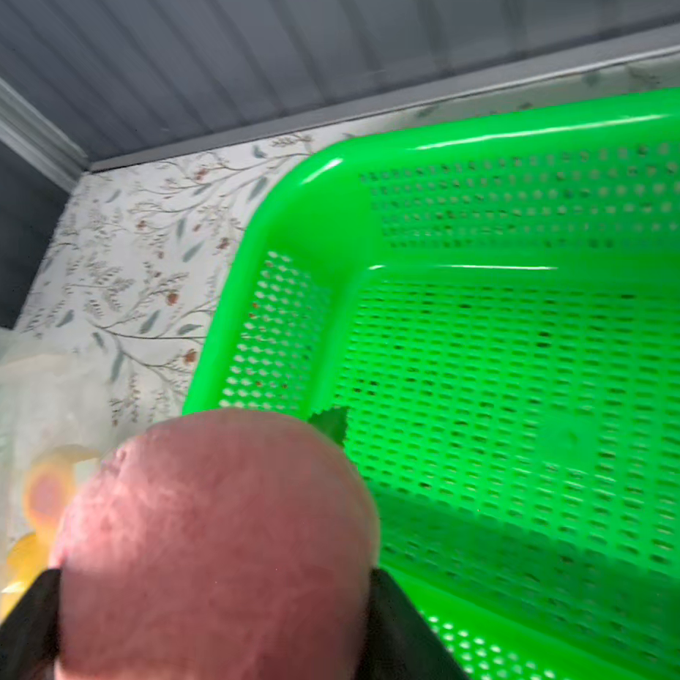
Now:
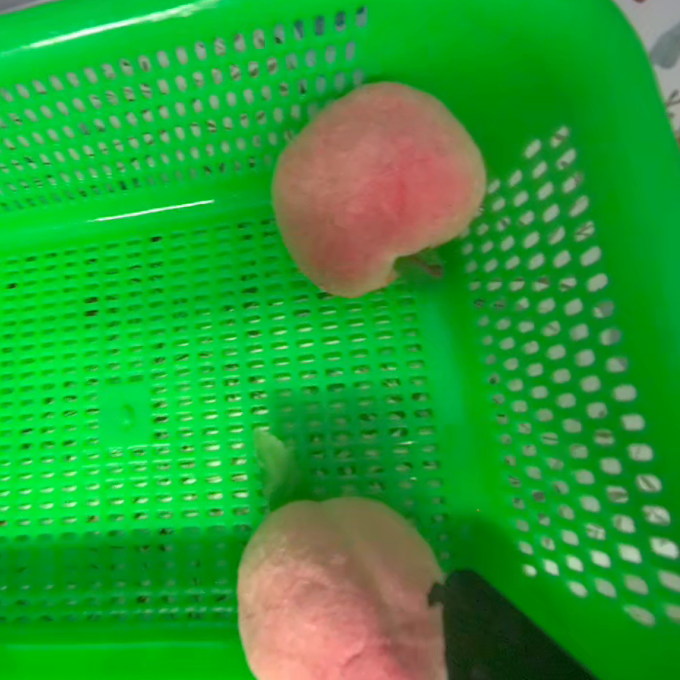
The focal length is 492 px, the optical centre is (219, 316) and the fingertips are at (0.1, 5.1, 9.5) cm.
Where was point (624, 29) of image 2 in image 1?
out of view
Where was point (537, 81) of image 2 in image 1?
out of view
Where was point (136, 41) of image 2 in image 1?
[668, 131]
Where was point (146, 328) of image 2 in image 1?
[605, 372]
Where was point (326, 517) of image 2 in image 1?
out of view
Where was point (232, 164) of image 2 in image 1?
out of view
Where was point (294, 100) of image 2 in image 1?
out of view
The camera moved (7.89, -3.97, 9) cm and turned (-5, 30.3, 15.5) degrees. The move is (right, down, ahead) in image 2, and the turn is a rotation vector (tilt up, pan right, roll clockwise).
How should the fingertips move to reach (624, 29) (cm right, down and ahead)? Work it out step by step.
Same point in image 1: out of view, so can't triangulate
Estimated depth ≈ 13.8 cm
Right of the camera ≈ 11.4 cm
Down from the camera ≈ -7.5 cm
From the fingertips = (right, down, depth) - fingertips = (11.4, -7.5, 13.8) - (0.1, 5.1, 9.5) = (11.3, -12.6, 4.3) cm
Would closing now pinch that exact spot? no
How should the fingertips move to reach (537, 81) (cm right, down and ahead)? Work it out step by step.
Same point in image 1: out of view, so can't triangulate
Estimated depth ≈ 15.8 cm
Right of the camera ≈ 10.3 cm
Down from the camera ≈ -7.1 cm
From the fingertips = (right, down, depth) - fingertips = (10.3, -7.1, 15.8) - (0.1, 5.1, 9.5) = (10.2, -12.2, 6.3) cm
Would closing now pinch that exact spot? no
